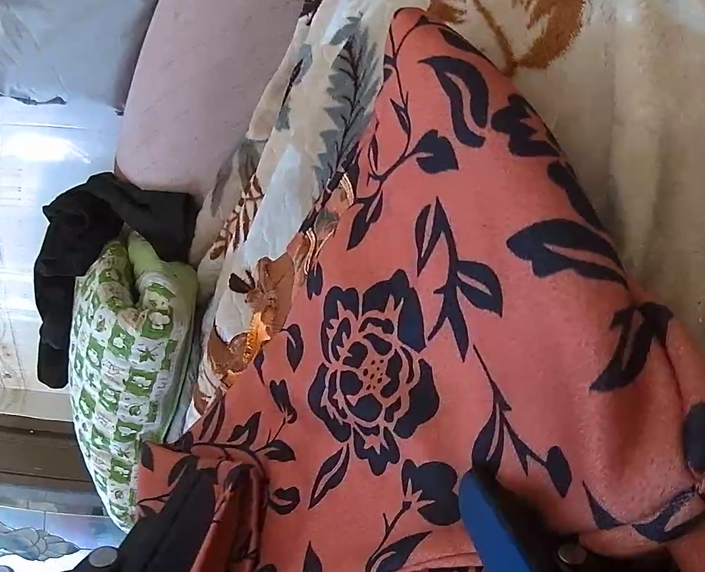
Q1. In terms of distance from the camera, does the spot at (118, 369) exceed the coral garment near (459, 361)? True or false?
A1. True

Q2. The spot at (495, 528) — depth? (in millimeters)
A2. 76 mm

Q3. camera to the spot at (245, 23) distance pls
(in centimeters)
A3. 35.4 cm

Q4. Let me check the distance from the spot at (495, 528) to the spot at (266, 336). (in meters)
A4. 0.212 m

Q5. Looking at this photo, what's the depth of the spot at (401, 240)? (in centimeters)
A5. 13.8 cm

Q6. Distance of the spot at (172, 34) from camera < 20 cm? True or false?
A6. False

